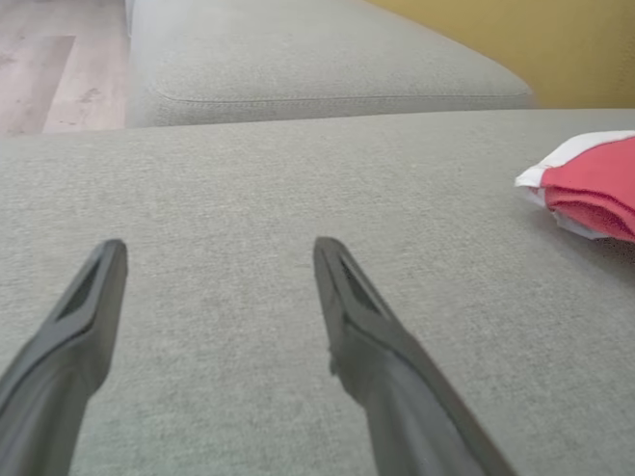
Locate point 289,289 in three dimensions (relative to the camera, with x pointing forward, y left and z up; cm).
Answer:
(20.9, 1.3, -2.2)

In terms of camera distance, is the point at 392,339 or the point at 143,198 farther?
the point at 143,198

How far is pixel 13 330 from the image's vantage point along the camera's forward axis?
6.57 inches

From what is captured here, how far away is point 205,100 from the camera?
1.766 feet

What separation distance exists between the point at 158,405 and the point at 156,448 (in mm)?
15

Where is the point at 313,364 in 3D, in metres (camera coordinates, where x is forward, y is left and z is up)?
(0.181, 0.002, -0.047)

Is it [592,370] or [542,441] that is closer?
[542,441]

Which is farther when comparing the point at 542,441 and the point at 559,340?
the point at 559,340

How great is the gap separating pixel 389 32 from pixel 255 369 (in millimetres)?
744

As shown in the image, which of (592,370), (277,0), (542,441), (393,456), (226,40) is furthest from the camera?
(277,0)

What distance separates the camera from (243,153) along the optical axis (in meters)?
0.321

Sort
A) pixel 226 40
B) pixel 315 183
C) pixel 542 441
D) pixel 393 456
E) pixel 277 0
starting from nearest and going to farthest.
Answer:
1. pixel 393 456
2. pixel 542 441
3. pixel 315 183
4. pixel 226 40
5. pixel 277 0

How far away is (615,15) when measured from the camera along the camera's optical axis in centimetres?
68.2

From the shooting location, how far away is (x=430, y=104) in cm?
63.2

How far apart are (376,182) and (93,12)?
2787mm

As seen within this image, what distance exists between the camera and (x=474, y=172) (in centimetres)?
32.7

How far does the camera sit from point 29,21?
2120 millimetres

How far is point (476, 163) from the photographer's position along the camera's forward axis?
1.120 ft

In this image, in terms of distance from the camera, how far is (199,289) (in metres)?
0.200

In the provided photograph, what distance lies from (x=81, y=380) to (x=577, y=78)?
0.819m

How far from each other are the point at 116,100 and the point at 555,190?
56.16 inches

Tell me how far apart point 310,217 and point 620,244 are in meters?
0.161

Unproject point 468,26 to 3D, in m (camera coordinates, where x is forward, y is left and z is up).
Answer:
(0.918, -0.275, 0.393)
